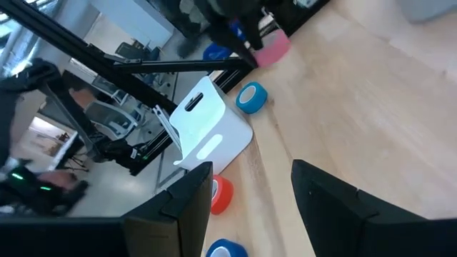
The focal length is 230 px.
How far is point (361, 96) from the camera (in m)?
0.298
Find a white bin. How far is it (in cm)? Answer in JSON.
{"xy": [215, 130], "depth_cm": 37.1}
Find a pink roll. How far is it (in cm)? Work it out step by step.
Location: (276, 42)
Opposite edges: (256, 58), (287, 38)
Span in pixels = sqrt((287 - 256)^2 + (58 - 38)^2) = 37 px
True span: about 5.3 cm
Depth = focal length * true span / span in pixels = 230 * 5.3 / 37 = 32.9 cm
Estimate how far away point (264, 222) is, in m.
0.305
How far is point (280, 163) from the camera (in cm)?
33.9
